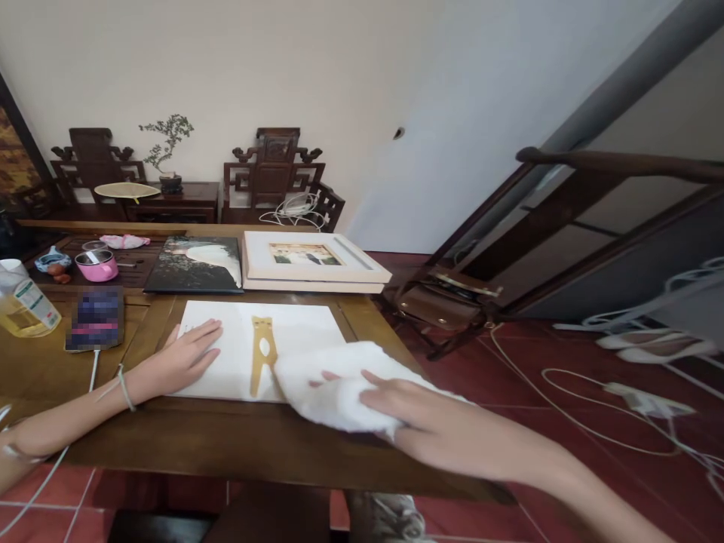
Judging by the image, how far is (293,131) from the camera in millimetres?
1269

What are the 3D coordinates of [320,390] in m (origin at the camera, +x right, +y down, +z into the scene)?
(-0.034, 0.159, 0.260)

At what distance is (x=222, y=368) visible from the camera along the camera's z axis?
0.28 meters

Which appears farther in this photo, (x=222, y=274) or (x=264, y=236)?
(x=264, y=236)

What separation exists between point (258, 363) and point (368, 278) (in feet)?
0.99

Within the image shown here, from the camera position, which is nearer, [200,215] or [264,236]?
[264,236]

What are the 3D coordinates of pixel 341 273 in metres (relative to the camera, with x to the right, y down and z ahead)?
(-0.032, 0.006, 0.522)

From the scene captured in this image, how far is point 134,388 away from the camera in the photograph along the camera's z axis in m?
0.17

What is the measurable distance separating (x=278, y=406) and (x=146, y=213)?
1246 millimetres

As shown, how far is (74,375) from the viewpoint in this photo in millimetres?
179

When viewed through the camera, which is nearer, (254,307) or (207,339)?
(207,339)

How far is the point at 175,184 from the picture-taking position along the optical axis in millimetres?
940

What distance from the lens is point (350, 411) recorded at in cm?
22.7

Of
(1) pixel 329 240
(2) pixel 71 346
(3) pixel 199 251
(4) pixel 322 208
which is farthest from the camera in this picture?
(4) pixel 322 208

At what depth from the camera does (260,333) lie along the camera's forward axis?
357 millimetres

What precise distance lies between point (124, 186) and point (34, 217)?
593 mm

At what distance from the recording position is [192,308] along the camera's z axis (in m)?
0.35

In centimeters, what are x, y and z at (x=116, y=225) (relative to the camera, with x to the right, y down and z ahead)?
(-92.6, -27.7, 69.4)

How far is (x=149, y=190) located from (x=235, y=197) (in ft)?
1.73

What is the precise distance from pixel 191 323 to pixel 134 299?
160 millimetres

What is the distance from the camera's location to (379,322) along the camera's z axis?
0.50 meters

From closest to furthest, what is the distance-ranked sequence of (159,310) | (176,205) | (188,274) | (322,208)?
(159,310), (188,274), (176,205), (322,208)

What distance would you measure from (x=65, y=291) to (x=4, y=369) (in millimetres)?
196
